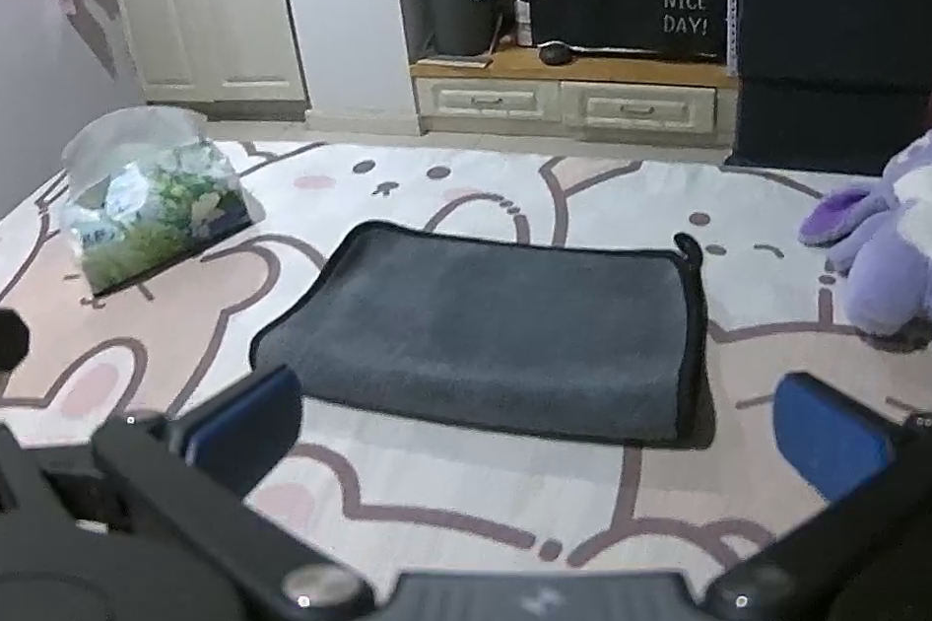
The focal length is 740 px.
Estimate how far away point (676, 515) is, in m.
0.374
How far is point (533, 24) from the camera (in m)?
2.272
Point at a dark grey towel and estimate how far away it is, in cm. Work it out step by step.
Location: (531, 339)
Edges: (276, 321), (703, 342)
Size in pixels = √((703 − 276)² + (342 − 321)²) = 428 px
Physical size ≈ 30.0 cm
Distance = focal length × physical size ÷ size in pixels = 740 × 30.0 ÷ 428 = 51.9 cm
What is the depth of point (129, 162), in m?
0.591
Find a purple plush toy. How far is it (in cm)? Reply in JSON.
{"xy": [931, 237], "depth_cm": 45.9}
